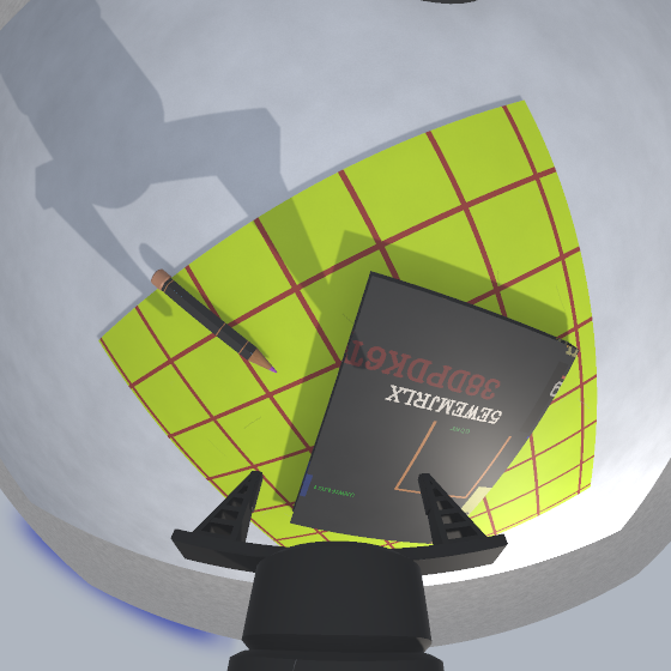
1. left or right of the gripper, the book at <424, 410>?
Right.
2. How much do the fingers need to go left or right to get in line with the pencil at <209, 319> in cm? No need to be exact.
Left by 7 cm.
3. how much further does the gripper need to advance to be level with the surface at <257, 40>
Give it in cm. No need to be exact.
5 cm.
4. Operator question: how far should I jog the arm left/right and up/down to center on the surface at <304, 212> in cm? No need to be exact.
Left by 2 cm, up by 12 cm.
